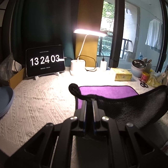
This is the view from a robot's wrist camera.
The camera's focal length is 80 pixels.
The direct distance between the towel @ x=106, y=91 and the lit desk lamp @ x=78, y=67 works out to 23.5 cm.
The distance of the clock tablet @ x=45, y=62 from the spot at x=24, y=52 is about 22.4 cm.
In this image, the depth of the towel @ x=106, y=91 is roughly 34.1 cm.
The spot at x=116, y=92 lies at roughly 33.8 cm from the camera.
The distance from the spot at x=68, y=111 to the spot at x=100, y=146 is 14.8 cm.
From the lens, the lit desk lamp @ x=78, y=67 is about 47.9 cm away.
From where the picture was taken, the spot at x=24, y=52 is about 41.9 cm away.
